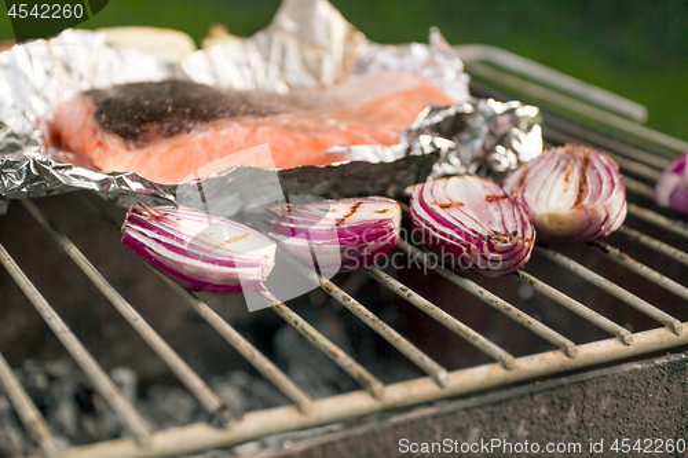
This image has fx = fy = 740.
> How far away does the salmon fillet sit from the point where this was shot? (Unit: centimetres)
34.7 centimeters.
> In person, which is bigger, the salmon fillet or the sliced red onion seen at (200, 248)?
The salmon fillet.
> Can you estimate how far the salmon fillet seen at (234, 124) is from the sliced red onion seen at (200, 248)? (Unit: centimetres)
8.4 centimeters.
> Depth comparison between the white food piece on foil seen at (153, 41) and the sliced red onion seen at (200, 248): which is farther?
The white food piece on foil.
